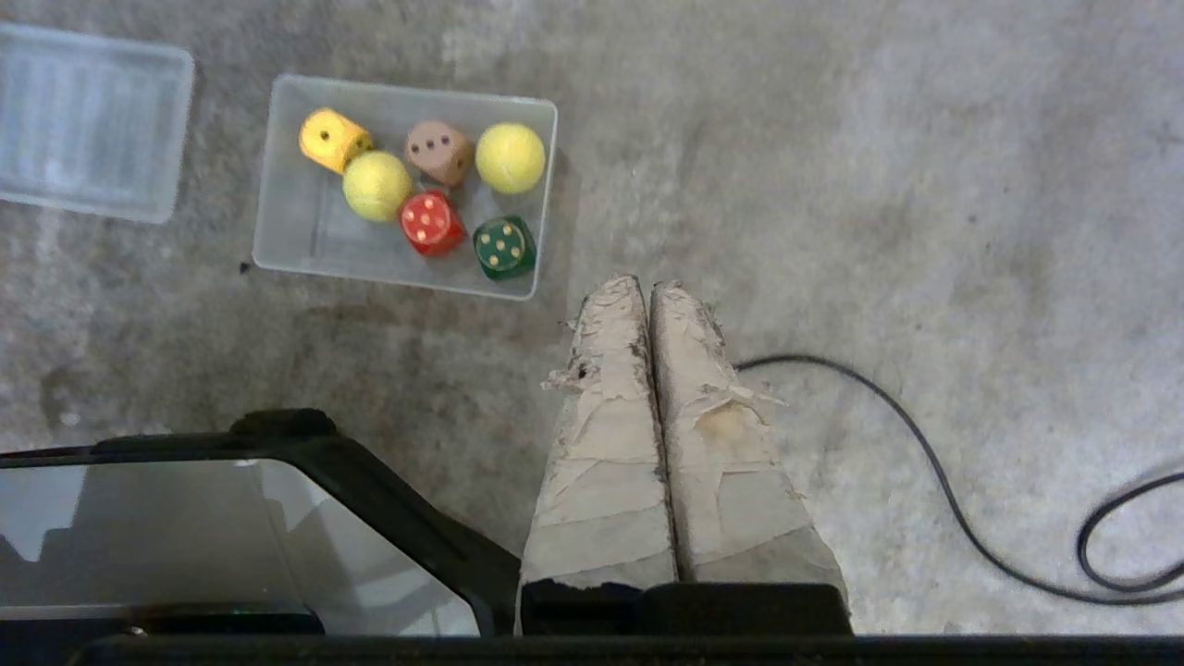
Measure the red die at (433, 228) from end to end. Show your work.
True size ~ 5.9 cm
Opposite edges: (412, 196), (448, 250)
Size in the image = sqrt((448 - 412)**2 + (250 - 196)**2) = 65 px
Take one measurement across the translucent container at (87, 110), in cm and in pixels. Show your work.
True size ~ 18.7 cm
Opposite edges: (74, 210), (98, 37)
Size in the image = sqrt((98 - 74)**2 + (210 - 37)**2) = 175 px
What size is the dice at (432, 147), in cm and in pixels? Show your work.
True size ~ 6.2 cm
Opposite edges: (408, 135), (469, 166)
Size in the image = sqrt((469 - 408)**2 + (166 - 135)**2) = 68 px
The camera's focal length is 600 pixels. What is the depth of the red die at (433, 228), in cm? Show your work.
Distance = focal length * true size / size in the image = 600 * 5.9 / 65 = 54.5 cm
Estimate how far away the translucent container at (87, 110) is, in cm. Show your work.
Distance = focal length * true size / size in the image = 600 * 18.7 / 175 = 64.1 cm
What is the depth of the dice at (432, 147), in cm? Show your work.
Distance = focal length * true size / size in the image = 600 * 6.2 / 68 = 54.7 cm
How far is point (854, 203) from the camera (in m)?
0.590
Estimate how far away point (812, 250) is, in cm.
59.3
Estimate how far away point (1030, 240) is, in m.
0.584
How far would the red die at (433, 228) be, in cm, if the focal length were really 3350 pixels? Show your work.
Distance = focal length * true size / size in the image = 3350 * 5.9 / 65 = 304.1 cm
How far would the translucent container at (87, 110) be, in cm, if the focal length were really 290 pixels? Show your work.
Distance = focal length * true size / size in the image = 290 * 18.7 / 175 = 31.0 cm
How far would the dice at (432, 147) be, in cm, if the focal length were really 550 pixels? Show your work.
Distance = focal length * true size / size in the image = 550 * 6.2 / 68 = 50.1 cm
